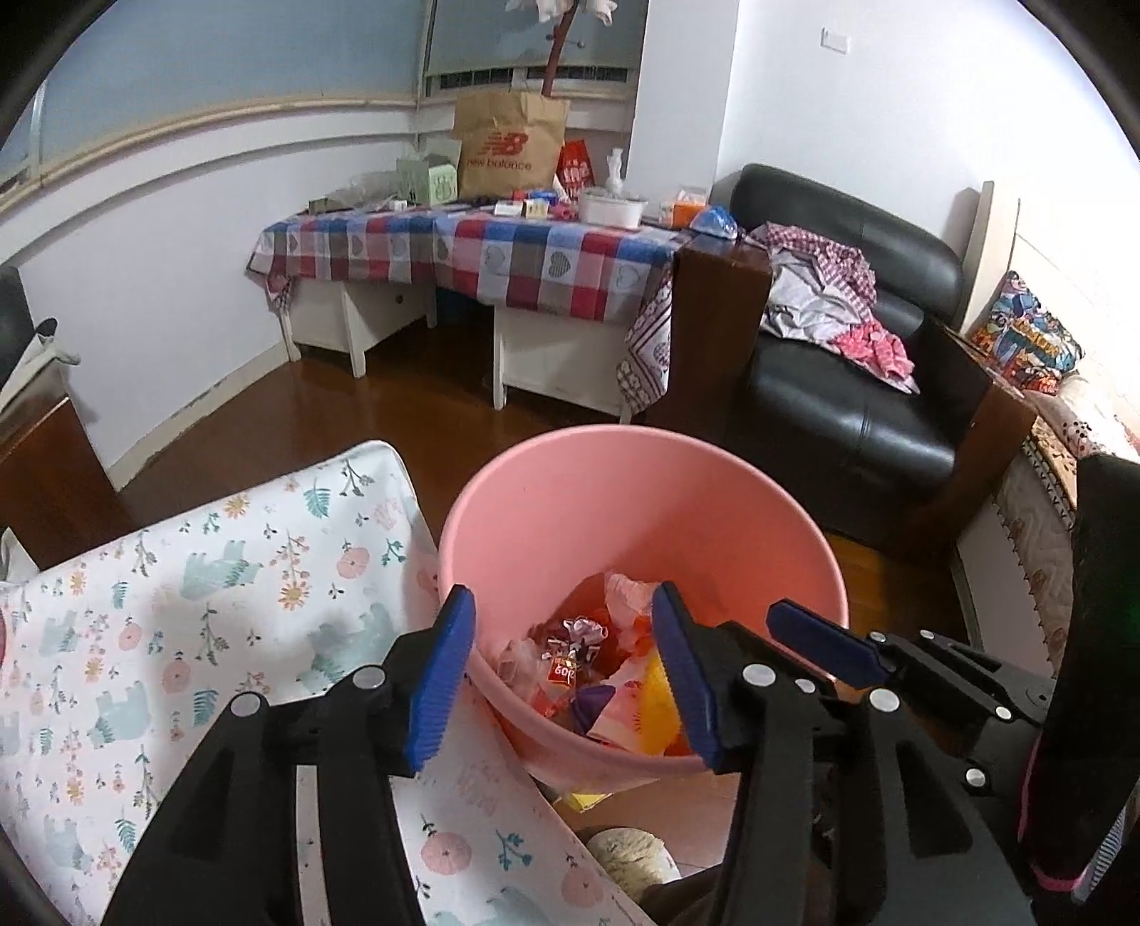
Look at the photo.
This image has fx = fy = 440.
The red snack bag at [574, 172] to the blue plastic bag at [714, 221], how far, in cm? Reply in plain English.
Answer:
About 64.3 cm.
